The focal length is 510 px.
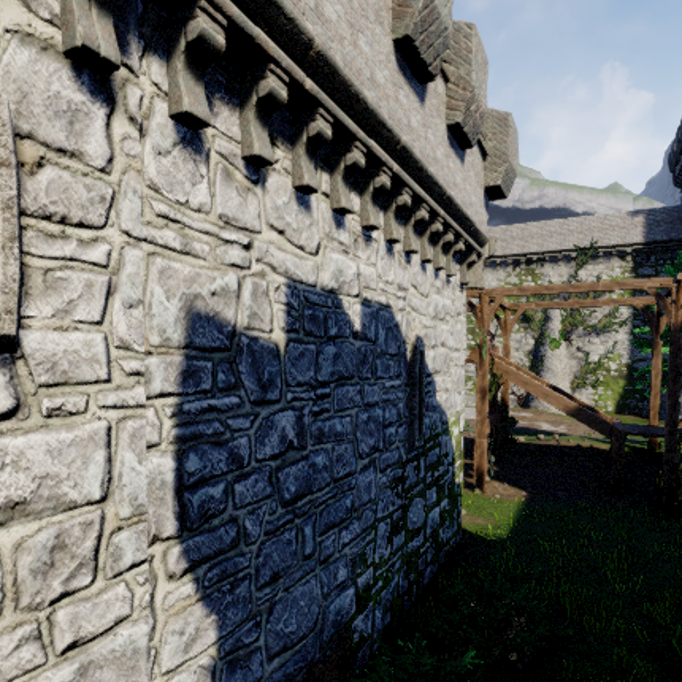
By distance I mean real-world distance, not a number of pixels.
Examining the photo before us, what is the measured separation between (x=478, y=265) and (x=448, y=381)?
3.72 metres

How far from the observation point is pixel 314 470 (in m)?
6.62

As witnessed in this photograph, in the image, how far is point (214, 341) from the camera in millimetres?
4881

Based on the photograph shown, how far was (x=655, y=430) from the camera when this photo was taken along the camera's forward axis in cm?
1987

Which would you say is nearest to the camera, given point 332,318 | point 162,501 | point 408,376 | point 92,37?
point 92,37

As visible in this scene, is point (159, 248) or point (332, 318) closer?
point (159, 248)

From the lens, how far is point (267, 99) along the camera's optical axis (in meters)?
5.30

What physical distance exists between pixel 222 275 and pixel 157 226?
2.90 feet

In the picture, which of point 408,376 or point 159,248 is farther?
point 408,376

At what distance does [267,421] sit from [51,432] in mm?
2626

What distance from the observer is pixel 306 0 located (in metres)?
5.63

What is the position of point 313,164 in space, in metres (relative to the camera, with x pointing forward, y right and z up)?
(6.45, -0.36, 2.12)

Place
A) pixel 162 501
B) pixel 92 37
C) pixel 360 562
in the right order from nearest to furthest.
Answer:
1. pixel 92 37
2. pixel 162 501
3. pixel 360 562

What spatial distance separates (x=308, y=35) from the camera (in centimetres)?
554

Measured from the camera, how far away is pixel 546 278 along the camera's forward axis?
45.6 metres

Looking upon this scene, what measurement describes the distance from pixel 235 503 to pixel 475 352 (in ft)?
58.1

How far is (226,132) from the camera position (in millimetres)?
5144

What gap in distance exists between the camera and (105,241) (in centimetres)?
377

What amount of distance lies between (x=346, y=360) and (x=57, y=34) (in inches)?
199

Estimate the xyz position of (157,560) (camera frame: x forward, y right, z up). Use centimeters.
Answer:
(410, -158, -189)

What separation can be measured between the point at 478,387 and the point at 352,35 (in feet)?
55.0

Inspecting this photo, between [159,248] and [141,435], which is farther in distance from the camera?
[159,248]

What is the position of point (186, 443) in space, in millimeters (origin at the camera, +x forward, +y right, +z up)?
(4474, -1414, -944)
